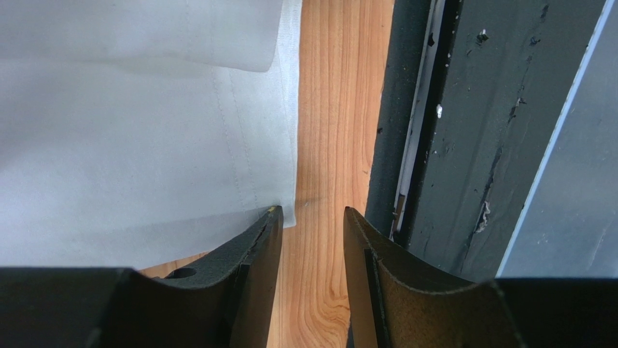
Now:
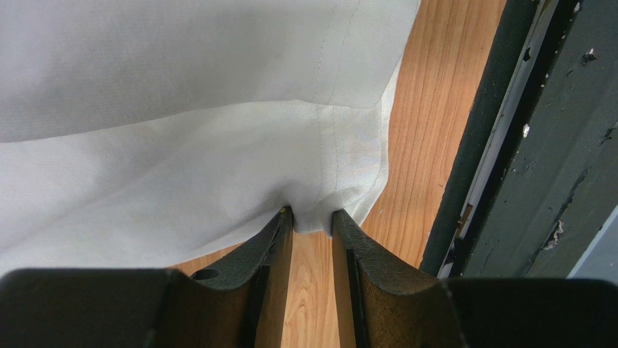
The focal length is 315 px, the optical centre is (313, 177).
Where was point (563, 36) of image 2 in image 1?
[456, 17]
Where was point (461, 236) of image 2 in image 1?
[398, 228]
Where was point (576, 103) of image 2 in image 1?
[480, 83]
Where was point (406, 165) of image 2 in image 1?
[325, 151]
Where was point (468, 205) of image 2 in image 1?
[400, 195]
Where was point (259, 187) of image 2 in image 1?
[158, 183]
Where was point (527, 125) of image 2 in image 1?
[440, 106]
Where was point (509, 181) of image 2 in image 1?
[432, 164]
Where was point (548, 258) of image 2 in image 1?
[482, 241]
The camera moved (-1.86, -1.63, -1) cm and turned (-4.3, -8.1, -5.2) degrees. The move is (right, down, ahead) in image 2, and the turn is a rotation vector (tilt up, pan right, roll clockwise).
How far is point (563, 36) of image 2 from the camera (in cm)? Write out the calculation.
Match in image 1: (456, 17)
Lens distortion: small
Without the rotation = (456, 17) rotated by (4.3, 8.1, 5.2) degrees = (539, -12)
Parallax in y = -12 − 36 = -48 px
Pixels from centre = -12 − 177 = -189 px
Depth = (focal length × move down − pixels from centre × move ahead) ÷ parallax = (315 × (-1.63) − (-189) × (-1)) ÷ (-48) = (-513.45 − 189) ÷ (-48) = -702.45 ÷ (-48) = 14.6 cm
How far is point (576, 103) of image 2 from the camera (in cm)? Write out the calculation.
Match in image 1: (480, 83)
Lens distortion: small
Without the rotation = (480, 83) rotated by (4.3, 8.1, 5.2) degrees = (558, 66)
Parallax in y = 66 − 103 = -37 px
Pixels from centre = 66 − 177 = -111 px
Depth = (focal length × move down − pixels from centre × move ahead) ÷ parallax = (315 × (-1.63) − (-111) × (-1)) ÷ (-37) = (-513.45 − 111) ÷ (-37) = -624.45 ÷ (-37) = 16.9 cm
